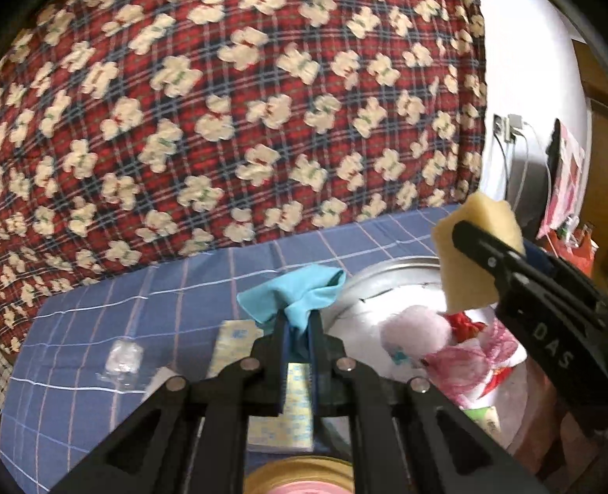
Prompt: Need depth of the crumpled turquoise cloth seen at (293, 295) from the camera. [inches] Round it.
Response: 4 in

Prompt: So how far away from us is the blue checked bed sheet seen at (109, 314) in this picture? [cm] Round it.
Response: 30 cm

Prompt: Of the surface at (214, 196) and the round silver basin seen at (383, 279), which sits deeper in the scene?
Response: The surface at (214, 196)

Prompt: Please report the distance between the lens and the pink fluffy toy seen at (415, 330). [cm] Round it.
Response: 22 cm

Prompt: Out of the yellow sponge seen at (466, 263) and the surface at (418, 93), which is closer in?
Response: The yellow sponge seen at (466, 263)

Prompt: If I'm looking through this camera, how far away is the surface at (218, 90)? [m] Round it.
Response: 0.29 m

